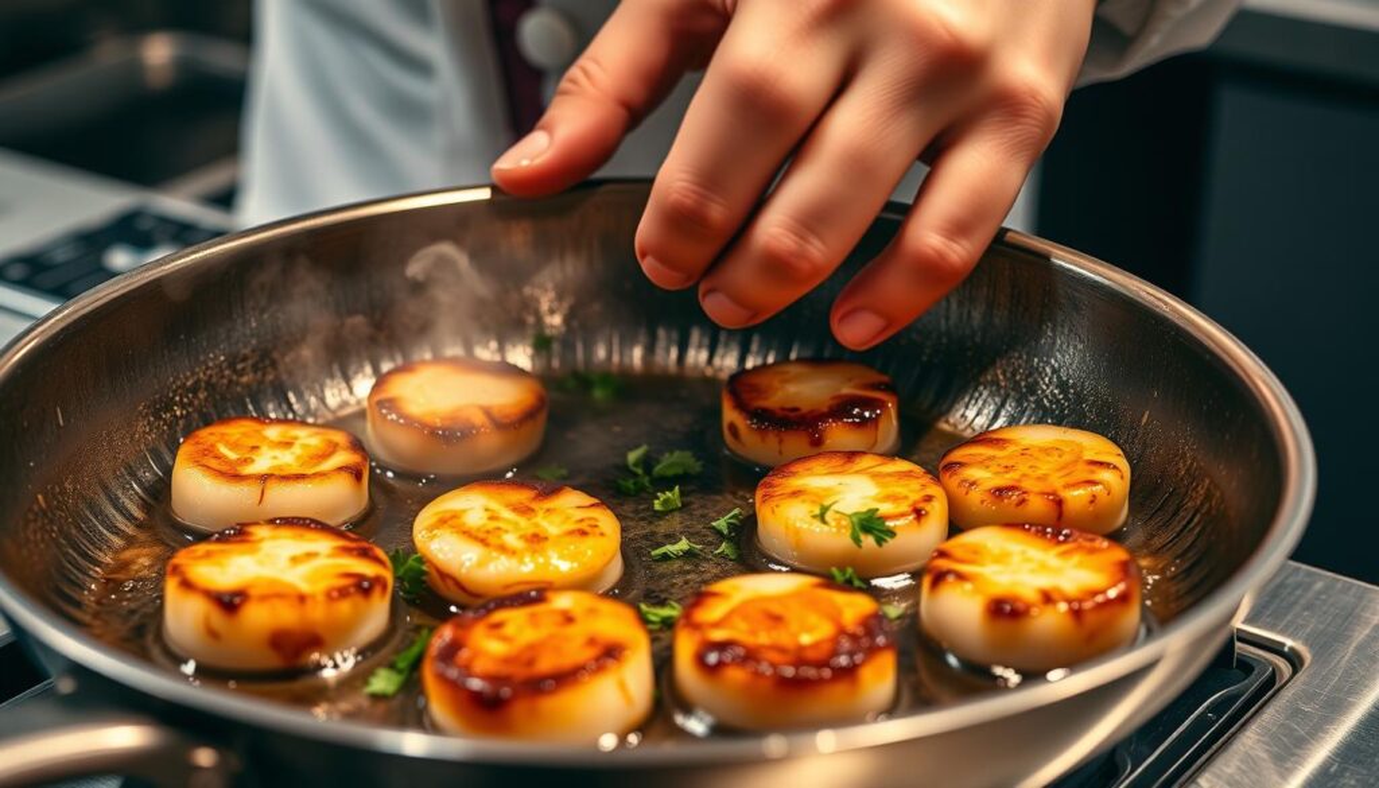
The chopped parsley at (861, 524), length end to end (mm)? No need to be exact. Leave out the unit. Answer: 17
Looking at this photo, what's the depth of the seared scallop at (540, 668) (mm)? No need to be exact. Leave out the unit. Answer: 437
How long would a straight line from the chopped parsley at (861, 524) to the seared scallop at (540, 668) be (mm)? No need to be exact. Leave out the unit. Answer: 93
What's the depth to the chopped parsley at (861, 524) (mm)? No need to be exact. Leave out the unit. Answer: 499
